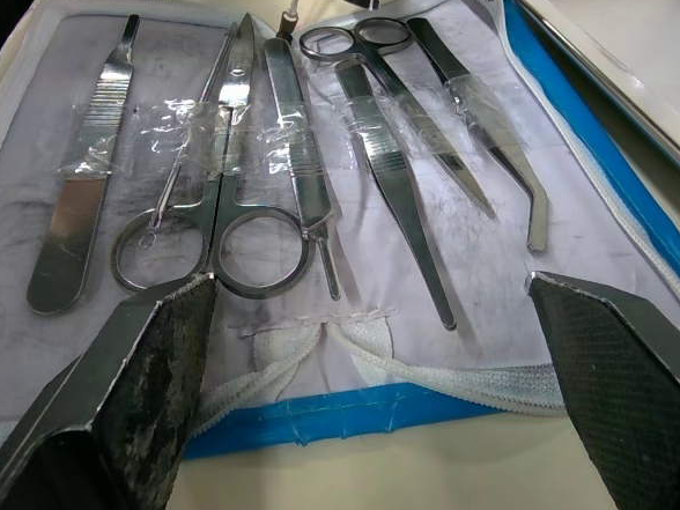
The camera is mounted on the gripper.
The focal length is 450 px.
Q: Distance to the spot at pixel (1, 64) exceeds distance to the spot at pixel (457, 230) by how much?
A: 4.0 centimetres.
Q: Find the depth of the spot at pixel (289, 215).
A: 11.9 centimetres.
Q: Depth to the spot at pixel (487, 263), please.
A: 11.1 centimetres.
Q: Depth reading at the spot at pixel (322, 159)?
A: 13.3 centimetres.
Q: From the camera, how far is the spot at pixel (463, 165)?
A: 12.9 centimetres.
